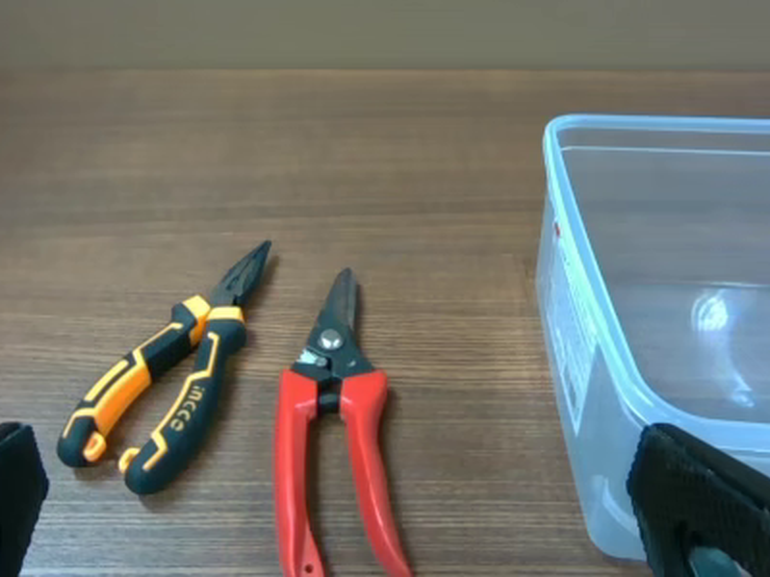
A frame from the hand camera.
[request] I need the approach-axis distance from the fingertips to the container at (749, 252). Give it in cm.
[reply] 22.4 centimetres
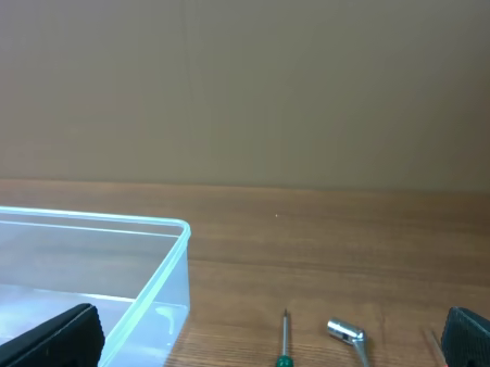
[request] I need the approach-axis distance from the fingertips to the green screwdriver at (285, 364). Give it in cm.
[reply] 13.3 centimetres
